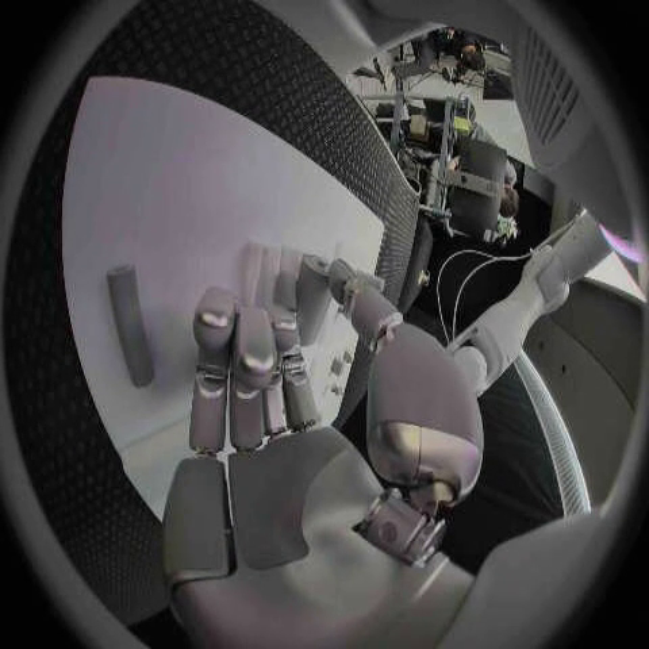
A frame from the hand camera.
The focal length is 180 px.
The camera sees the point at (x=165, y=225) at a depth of 6.9 centimeters.
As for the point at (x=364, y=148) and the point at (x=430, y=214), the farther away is the point at (x=430, y=214).
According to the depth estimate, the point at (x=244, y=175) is 9.5 centimeters from the camera.
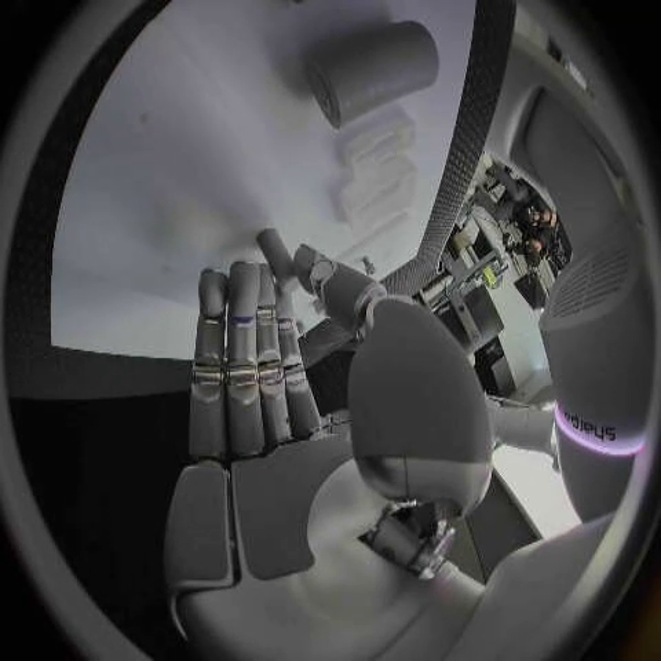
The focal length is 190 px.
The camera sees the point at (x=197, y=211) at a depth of 8.5 centimeters.
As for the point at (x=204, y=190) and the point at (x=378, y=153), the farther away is the point at (x=378, y=153).
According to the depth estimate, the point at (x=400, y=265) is 34.1 centimeters from the camera.
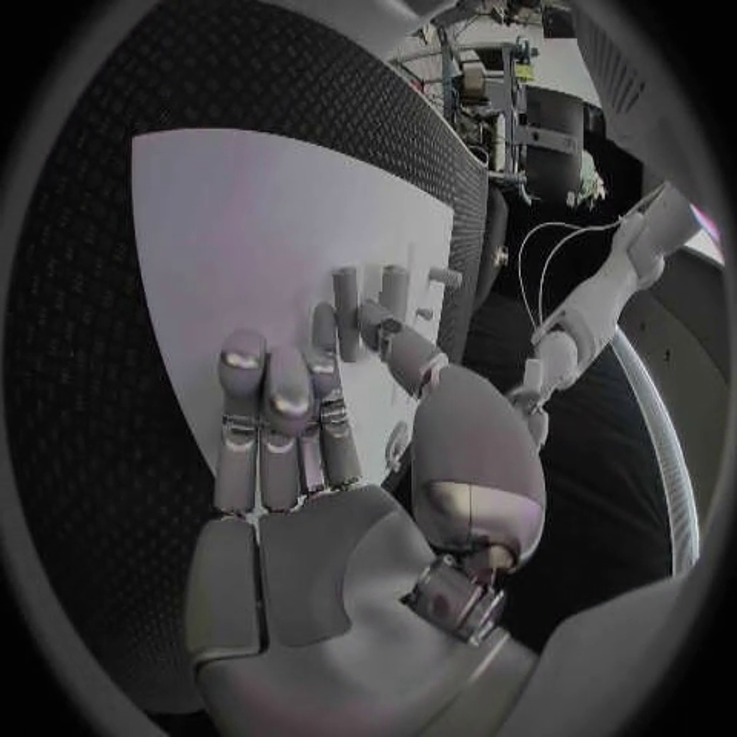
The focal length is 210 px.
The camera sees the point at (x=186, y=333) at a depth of 7.6 centimeters.
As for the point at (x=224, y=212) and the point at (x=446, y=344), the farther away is the point at (x=446, y=344).
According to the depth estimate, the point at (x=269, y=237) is 9.7 centimeters from the camera.
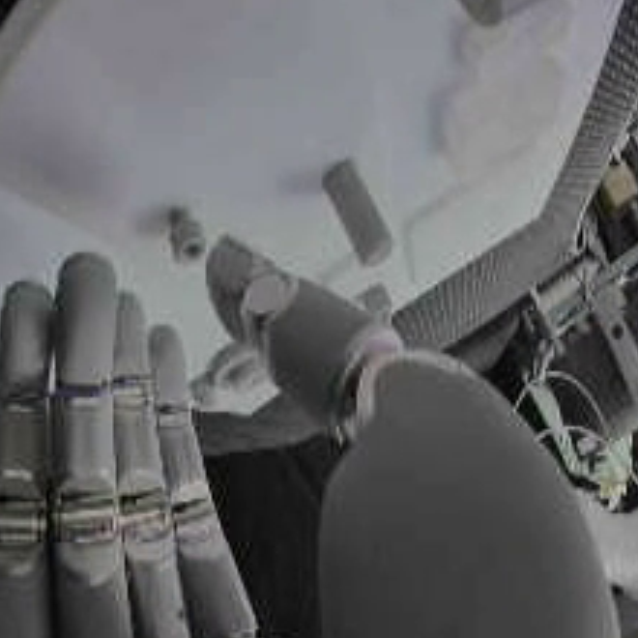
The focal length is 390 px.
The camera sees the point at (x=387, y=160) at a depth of 20.2 centimeters.
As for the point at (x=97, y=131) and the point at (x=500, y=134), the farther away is the point at (x=500, y=134).
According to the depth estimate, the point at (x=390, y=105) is 17.1 centimeters from the camera.
